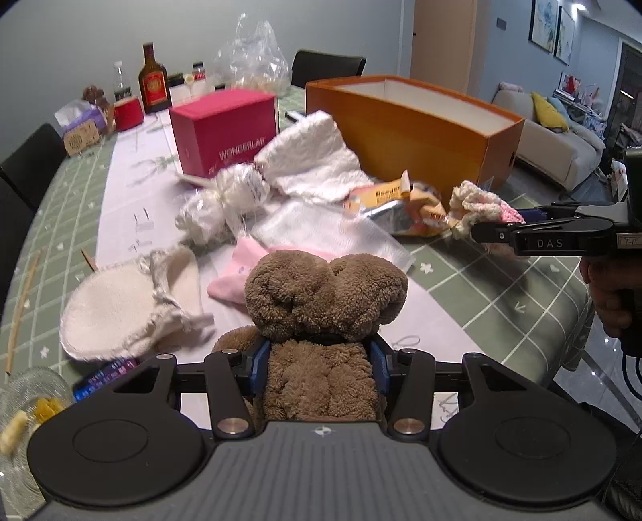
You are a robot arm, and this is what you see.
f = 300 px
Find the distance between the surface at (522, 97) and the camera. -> 196 cm
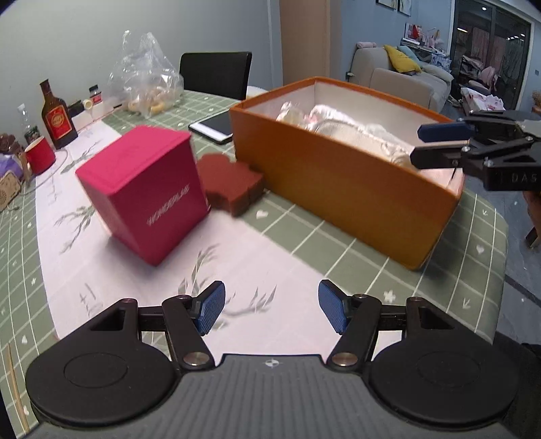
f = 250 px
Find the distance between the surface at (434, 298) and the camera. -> 23 cm
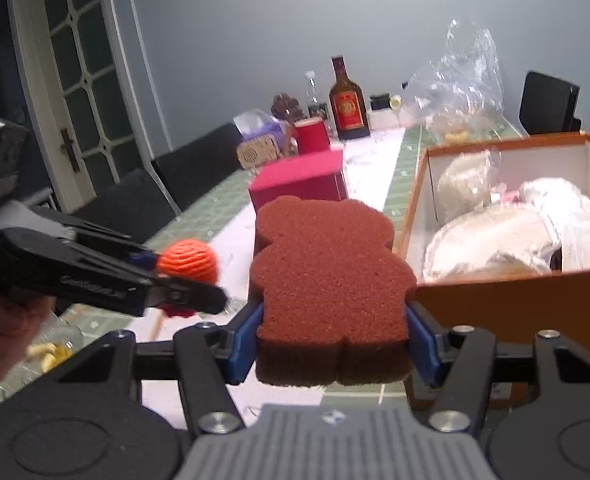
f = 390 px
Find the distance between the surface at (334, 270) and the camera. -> 15 cm
